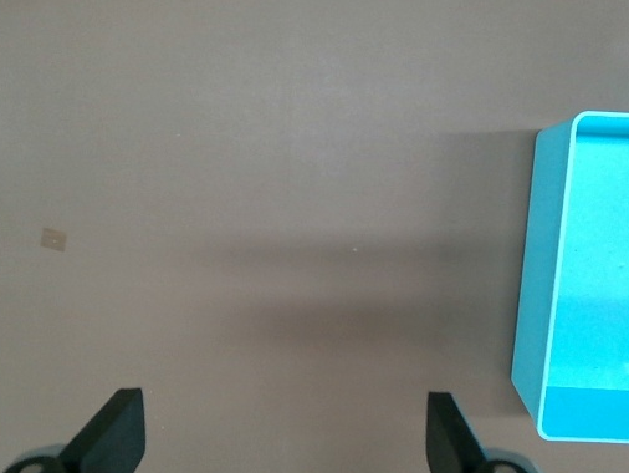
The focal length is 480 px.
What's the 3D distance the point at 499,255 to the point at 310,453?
Approximately 33.1 centimetres
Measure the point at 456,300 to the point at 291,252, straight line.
Approximately 20.0 centimetres
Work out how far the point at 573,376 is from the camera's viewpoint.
Approximately 56.6 centimetres
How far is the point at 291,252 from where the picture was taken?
Approximately 55.7 centimetres
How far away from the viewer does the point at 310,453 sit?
Approximately 59.5 centimetres
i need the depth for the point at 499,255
Approximately 54.8 centimetres
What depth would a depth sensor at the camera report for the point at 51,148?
Approximately 54.9 centimetres
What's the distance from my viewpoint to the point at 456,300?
Approximately 55.8 centimetres
